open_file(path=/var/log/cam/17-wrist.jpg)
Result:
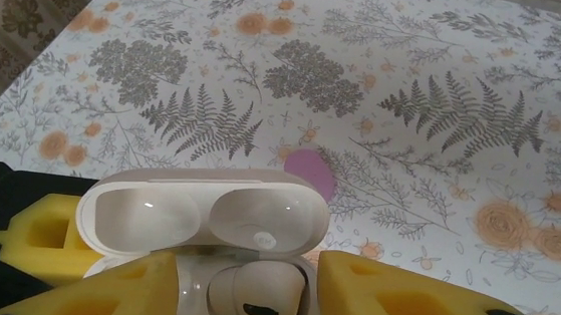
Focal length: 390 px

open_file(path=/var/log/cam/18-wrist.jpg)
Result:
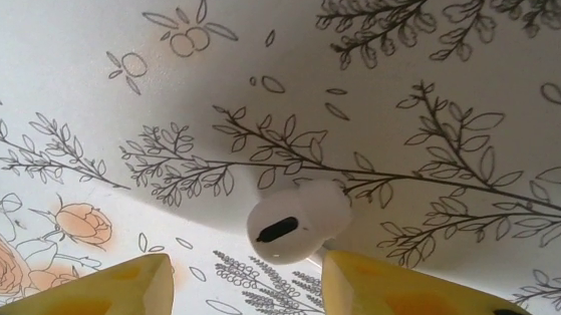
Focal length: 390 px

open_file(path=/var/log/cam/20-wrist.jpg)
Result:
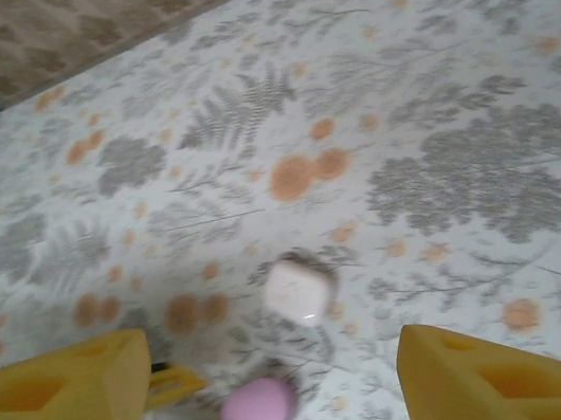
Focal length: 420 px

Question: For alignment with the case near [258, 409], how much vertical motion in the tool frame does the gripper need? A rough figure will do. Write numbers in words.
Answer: down by eight inches

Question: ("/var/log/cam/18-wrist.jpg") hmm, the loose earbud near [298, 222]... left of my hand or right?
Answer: right

